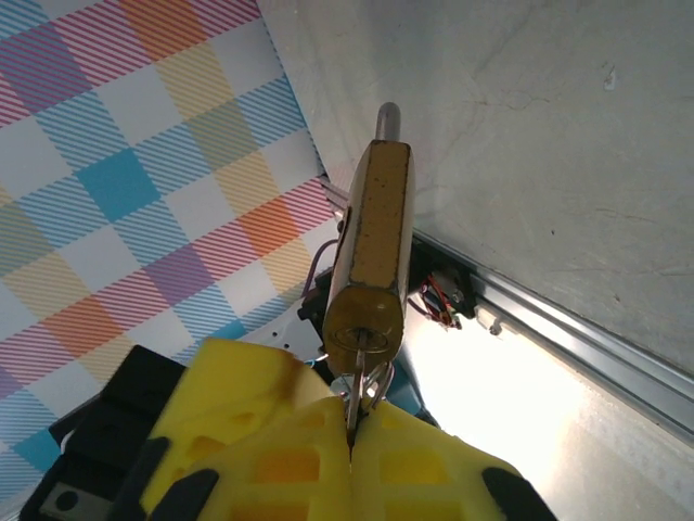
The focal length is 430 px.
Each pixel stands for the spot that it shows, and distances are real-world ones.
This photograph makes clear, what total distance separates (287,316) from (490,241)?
23.3cm

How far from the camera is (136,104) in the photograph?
24.21 inches

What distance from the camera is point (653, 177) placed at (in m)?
0.20

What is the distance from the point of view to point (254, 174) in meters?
0.72

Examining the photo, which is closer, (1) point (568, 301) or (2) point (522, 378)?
(1) point (568, 301)

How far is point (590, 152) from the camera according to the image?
22.1 cm

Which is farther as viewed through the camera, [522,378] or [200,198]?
[200,198]

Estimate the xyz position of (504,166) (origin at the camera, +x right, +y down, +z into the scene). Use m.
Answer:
(0.111, -0.065, 0.289)

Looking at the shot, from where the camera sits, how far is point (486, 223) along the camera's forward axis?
1.133 ft

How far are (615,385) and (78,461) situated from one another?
1.074ft

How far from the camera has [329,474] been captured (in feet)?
0.21

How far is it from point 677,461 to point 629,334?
0.331ft

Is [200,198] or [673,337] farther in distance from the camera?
[200,198]

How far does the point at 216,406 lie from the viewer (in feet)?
0.36

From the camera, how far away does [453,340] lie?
56.1cm

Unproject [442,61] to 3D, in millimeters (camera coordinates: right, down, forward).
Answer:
(69, -137, 289)

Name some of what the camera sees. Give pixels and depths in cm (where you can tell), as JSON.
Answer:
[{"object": "key", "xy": [355, 399], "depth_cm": 8.6}, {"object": "brass padlock", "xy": [374, 239]}]

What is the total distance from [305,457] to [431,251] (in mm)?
406
